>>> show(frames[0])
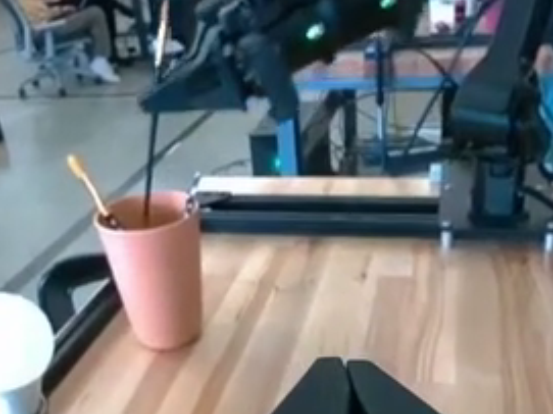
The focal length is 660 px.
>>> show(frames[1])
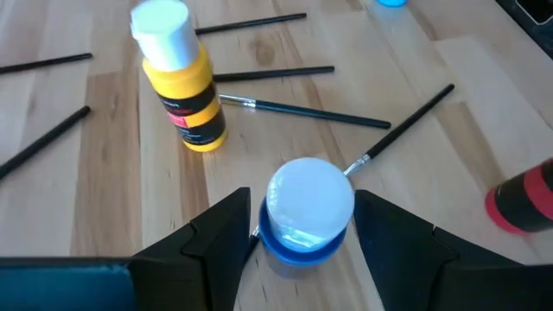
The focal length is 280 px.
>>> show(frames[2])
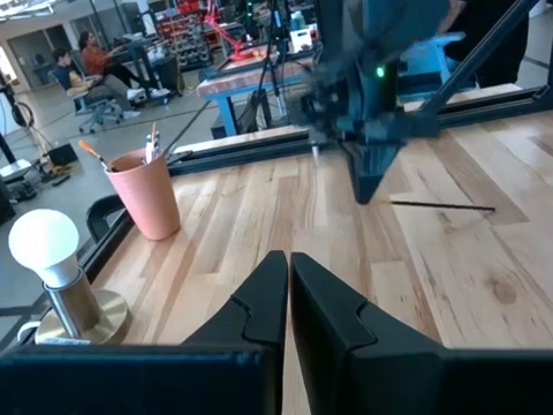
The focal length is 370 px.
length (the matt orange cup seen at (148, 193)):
137mm.
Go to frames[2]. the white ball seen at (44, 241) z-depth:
338mm.
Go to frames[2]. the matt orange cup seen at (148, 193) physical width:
73mm.
